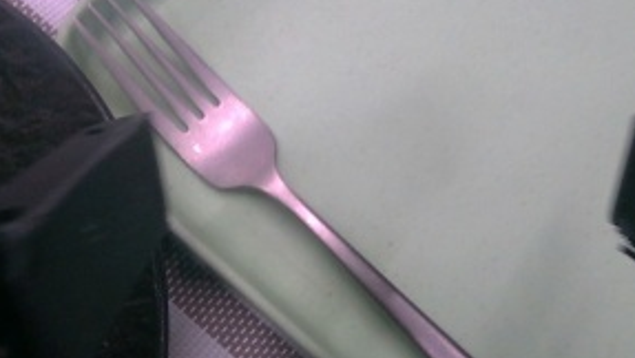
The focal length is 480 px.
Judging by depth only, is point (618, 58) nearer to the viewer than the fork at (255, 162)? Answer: No
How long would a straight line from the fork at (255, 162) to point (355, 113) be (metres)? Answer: 0.035 metres
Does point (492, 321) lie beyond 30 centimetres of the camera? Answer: No
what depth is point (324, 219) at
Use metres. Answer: 0.140 metres
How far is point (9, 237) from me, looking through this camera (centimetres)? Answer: 5.9 centimetres
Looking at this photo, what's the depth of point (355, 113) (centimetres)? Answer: 15.1 centimetres
